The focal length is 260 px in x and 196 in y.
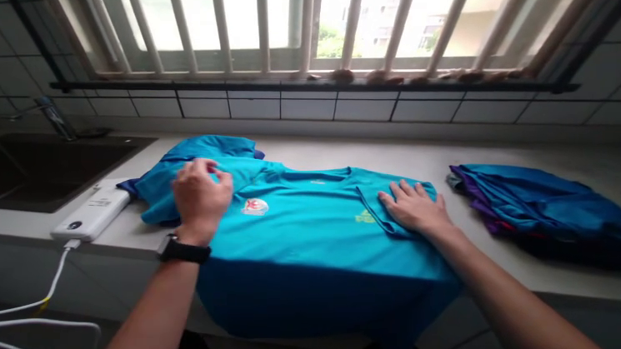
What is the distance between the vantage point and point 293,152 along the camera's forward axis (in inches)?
27.68

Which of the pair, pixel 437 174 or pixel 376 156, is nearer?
pixel 437 174

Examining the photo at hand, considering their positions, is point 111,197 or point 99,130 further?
point 99,130

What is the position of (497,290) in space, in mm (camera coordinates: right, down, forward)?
(196, 165, 319)

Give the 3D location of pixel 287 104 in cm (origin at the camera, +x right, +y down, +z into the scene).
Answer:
(-6.8, -25.6, 72.6)

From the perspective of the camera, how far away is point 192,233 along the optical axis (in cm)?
29.5

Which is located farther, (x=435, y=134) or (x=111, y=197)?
(x=435, y=134)

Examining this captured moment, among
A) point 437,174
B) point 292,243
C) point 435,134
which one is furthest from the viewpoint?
point 435,134

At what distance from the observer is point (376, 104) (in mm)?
726

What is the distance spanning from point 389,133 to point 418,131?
73 mm

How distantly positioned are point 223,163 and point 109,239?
0.255 m

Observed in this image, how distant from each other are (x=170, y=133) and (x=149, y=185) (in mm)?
408

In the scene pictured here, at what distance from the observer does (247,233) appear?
409 mm

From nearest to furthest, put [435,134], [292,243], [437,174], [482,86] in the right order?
1. [292,243]
2. [437,174]
3. [482,86]
4. [435,134]

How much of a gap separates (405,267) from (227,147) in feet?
1.383

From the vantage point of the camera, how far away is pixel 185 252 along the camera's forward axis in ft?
0.926

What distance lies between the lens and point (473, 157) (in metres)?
0.699

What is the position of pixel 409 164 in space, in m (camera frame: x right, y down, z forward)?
(0.222, -0.032, 0.652)

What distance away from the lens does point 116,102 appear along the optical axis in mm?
710

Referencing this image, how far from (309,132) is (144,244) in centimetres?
58.5

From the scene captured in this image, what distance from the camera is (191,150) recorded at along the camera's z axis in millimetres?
512

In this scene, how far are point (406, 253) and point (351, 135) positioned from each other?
50.6 centimetres

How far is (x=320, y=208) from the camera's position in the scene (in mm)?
481
